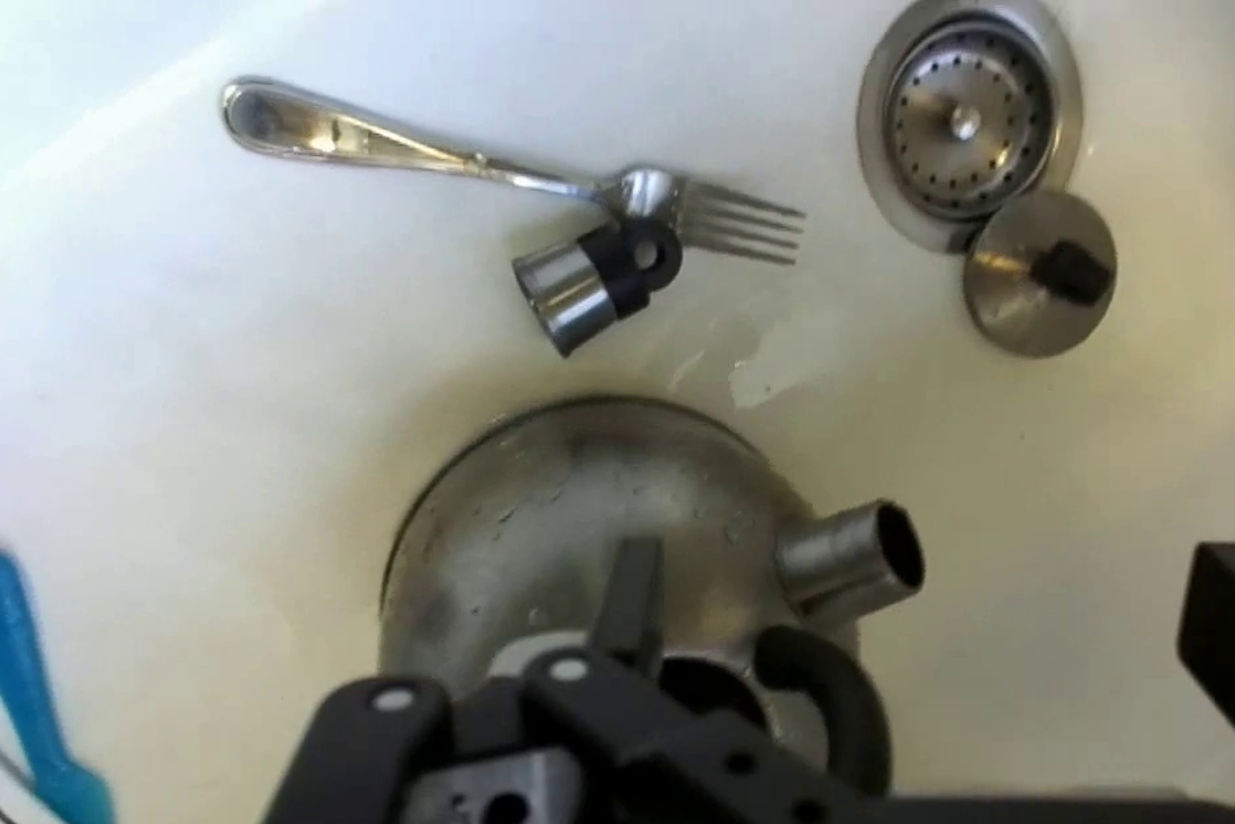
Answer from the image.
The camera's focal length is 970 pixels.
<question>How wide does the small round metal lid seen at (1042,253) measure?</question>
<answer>My estimate is 7.0 cm.</answer>
